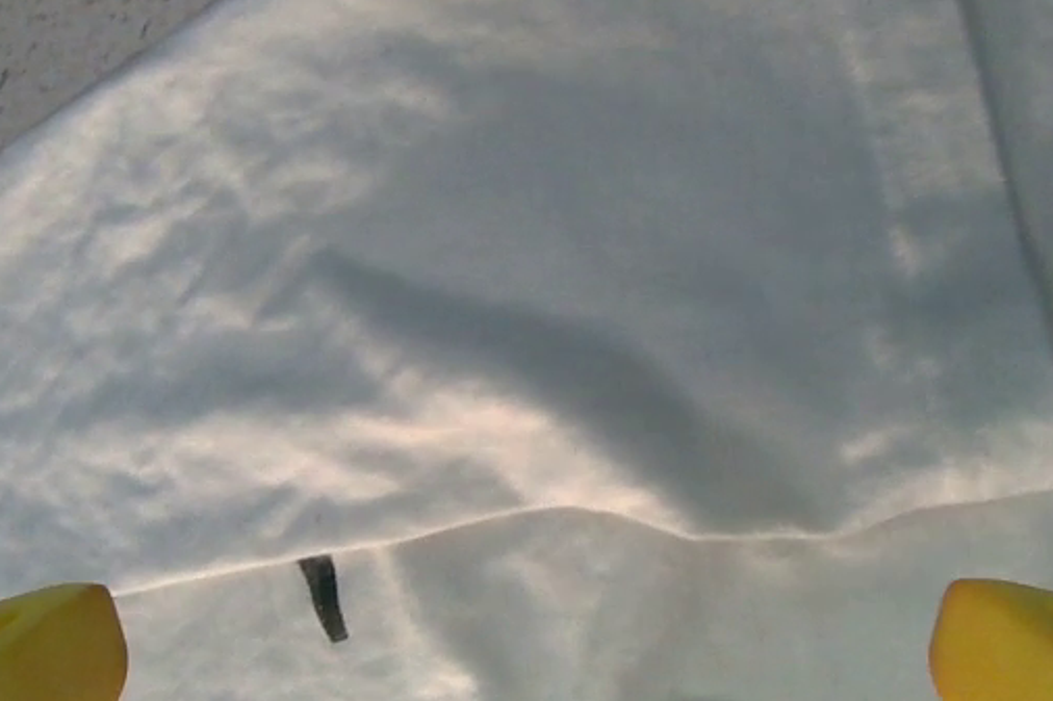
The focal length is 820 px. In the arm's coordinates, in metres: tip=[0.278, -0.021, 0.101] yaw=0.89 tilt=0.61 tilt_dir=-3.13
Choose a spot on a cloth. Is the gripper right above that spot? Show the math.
Cloth: at (573, 335)
Going straight down, the gripper lands at: (694, 480)
Offset right in the picture ≈ -0.027 m
Offset up in the picture ≈ 0.032 m
Picture right, in the arm's axes = (cos(yaw), sin(yaw)) = (cos(0.89), sin(0.89)) = (0.629, 0.777)
Picture up, in the arm's axes = (-sin(yaw), cos(yaw)) = (-0.777, 0.629)
Move = offset right * picture right + offset up * picture up = -0.027 * (0.629, 0.777) + 0.032 * (-0.777, 0.629) = (-0.042, -0.001) m
New position = tip + move = (0.278, -0.021) + (-0.042, -0.001) = (0.236, -0.022) m
Length of the move = sqrt((-0.042)^2 + (-0.001)^2) = 0.042 m
Lined up (within 0.02 m)? 0.042 >= 0.02, so no
